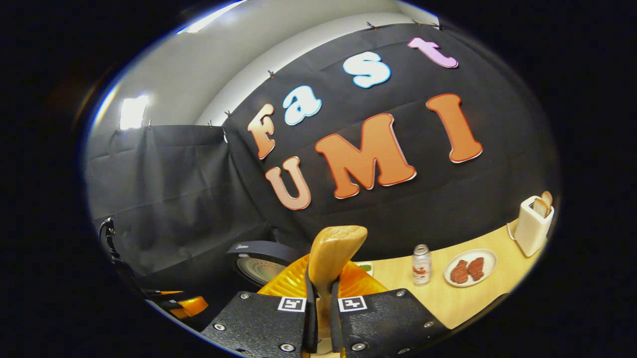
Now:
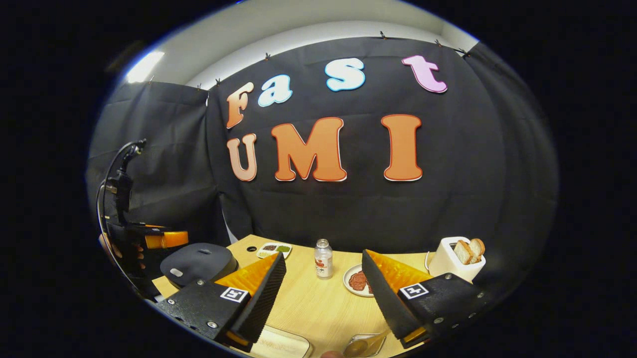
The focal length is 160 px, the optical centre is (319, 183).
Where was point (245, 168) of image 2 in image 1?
[295, 196]
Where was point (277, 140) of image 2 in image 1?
[325, 156]
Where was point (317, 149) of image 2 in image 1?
[375, 152]
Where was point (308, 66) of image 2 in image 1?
[324, 71]
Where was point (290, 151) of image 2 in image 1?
[345, 163]
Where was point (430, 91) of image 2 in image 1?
[448, 68]
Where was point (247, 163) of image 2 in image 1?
[297, 189]
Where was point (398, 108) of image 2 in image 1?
[434, 90]
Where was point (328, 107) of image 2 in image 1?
[368, 106]
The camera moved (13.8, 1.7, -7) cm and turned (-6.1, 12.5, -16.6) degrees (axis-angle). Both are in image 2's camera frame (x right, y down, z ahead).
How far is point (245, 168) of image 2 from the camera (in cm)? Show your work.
In image 1: (295, 196)
Lens distortion: too large to triangulate
Depth by eye ~ 86.5 cm
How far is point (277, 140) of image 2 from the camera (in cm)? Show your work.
In image 1: (325, 156)
Lens distortion: too large to triangulate
Depth by eye ~ 73.9 cm
